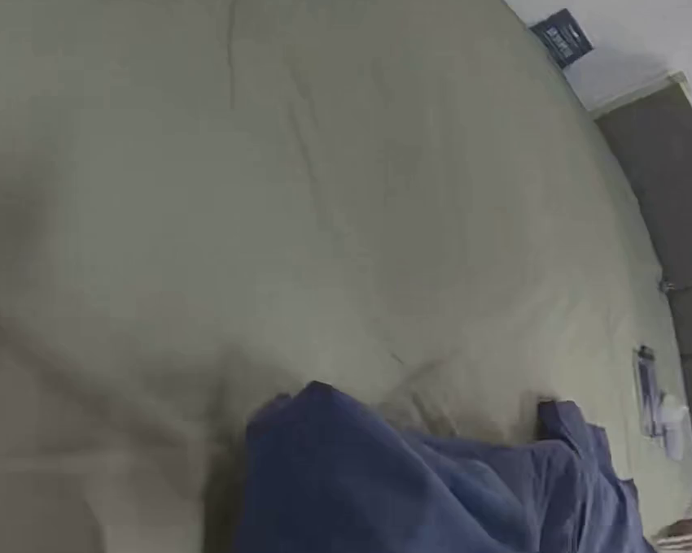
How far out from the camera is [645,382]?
643mm

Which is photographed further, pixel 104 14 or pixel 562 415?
pixel 562 415

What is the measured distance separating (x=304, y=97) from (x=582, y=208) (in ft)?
1.748

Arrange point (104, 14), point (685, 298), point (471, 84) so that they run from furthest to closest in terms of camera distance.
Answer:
point (685, 298) > point (471, 84) > point (104, 14)

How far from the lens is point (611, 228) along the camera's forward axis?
2.487 ft

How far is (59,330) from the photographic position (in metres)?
0.114

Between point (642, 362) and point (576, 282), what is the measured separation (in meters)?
0.322

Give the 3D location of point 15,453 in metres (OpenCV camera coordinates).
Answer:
(-0.086, 0.040, 0.093)

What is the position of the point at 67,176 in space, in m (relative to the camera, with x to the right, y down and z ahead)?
(-0.089, -0.036, 0.132)

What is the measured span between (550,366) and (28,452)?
0.359 m

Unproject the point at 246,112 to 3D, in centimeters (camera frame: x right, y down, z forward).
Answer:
(-4.4, -7.5, 19.9)

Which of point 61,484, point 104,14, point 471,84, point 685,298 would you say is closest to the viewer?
point 61,484

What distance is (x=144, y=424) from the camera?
12.2 centimetres

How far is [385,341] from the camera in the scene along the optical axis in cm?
21.1

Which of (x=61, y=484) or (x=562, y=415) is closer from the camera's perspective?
(x=61, y=484)

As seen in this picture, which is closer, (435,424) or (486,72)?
(435,424)

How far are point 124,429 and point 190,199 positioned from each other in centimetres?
8.4

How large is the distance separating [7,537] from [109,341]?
0.063m

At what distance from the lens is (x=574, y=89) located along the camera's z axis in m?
1.250

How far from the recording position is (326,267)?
20.0cm

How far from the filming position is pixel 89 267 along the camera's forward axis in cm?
12.8

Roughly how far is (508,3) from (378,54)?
3.219 ft

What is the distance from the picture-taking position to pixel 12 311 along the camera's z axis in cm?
10.7
